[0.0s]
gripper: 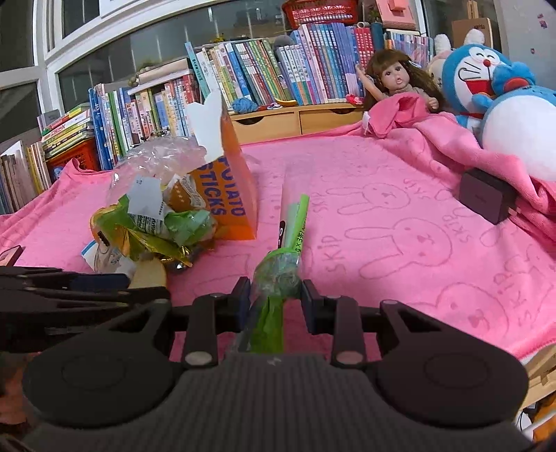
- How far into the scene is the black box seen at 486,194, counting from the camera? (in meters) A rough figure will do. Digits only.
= 0.20
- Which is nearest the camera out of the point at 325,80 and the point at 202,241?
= point at 202,241
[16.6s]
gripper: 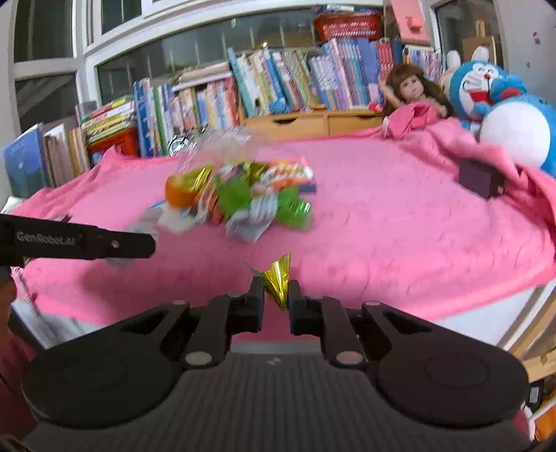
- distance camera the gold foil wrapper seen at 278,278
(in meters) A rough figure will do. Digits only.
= 0.13
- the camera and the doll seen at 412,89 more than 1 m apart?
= no
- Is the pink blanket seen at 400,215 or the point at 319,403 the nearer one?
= point at 319,403
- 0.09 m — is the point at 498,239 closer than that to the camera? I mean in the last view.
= no
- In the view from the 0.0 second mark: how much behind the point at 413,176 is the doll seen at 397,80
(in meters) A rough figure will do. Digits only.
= 0.11
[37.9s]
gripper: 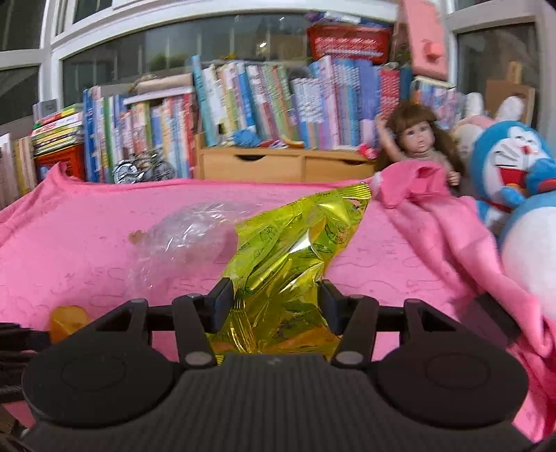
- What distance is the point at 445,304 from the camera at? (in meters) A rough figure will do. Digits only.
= 0.25
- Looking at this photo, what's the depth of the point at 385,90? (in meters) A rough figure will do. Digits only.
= 0.52
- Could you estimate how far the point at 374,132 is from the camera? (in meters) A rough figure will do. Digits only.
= 0.57
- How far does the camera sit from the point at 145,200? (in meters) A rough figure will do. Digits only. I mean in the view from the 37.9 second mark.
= 0.51
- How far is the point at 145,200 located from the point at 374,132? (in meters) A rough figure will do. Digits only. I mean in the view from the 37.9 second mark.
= 0.55
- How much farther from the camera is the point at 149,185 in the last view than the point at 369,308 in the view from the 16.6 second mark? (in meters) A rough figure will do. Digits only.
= 0.49
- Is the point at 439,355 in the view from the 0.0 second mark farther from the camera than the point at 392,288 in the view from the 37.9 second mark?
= no
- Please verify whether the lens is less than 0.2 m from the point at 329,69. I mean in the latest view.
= no
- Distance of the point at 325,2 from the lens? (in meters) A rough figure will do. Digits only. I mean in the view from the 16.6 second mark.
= 0.65
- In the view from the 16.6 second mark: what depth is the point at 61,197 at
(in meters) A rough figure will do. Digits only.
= 0.48
